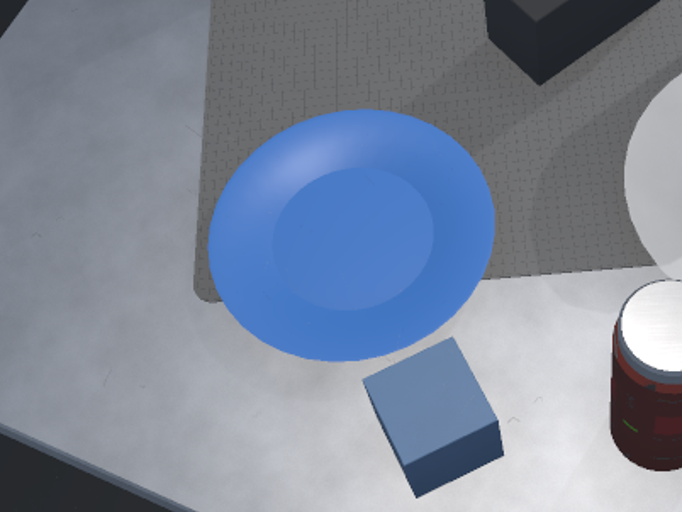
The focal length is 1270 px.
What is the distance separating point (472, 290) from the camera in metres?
0.856

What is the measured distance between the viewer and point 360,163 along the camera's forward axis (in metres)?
0.933

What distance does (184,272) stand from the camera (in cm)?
92.2

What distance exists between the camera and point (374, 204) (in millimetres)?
916

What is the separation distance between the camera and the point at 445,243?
0.886 meters

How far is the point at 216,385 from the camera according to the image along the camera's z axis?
87.4 centimetres
